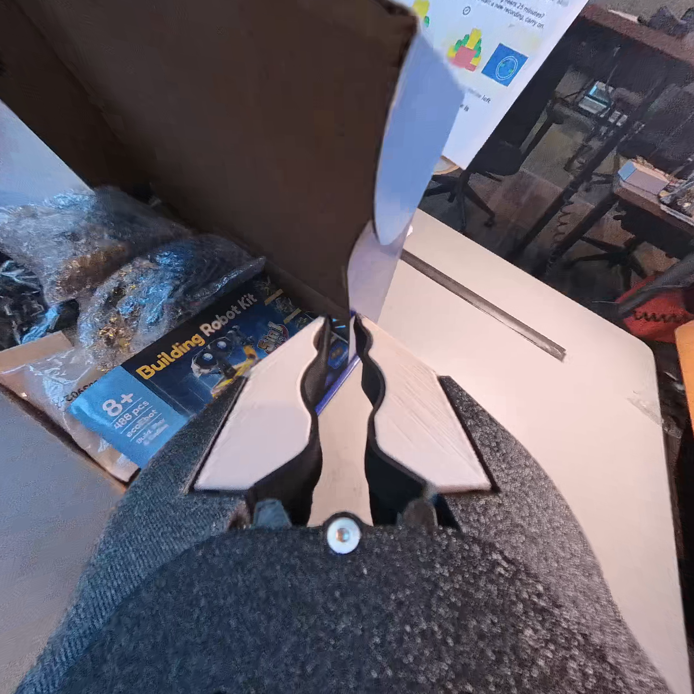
In this picture, how far from the camera is the blue printed booklet seen at (180, 375) in metres?
0.219 m.

Could you tell me how far apart the blue printed booklet seen at (180, 375) and the white table seen at (526, 432) really are in metres?
0.364 m.

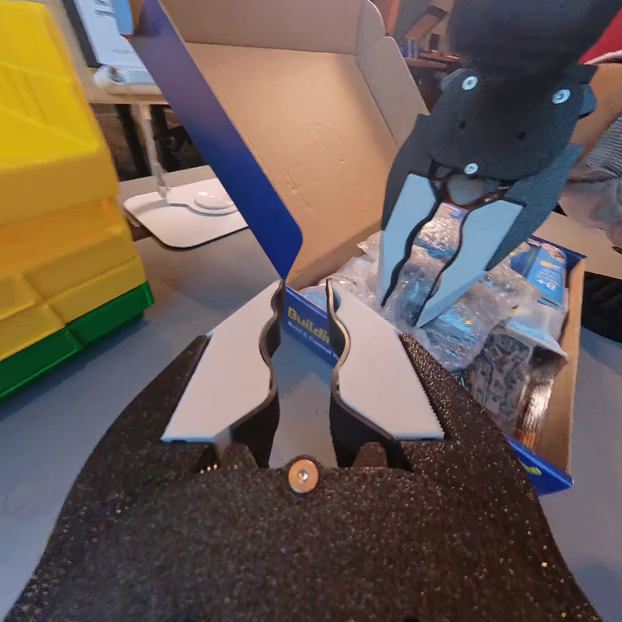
In this picture, how far from the camera is the tabletop seen at (84, 387) in metres?
0.207 m.

Could you tell me how far apart point (465, 166) and the tabletop seen at (84, 387) really are in metres?
0.314 m.

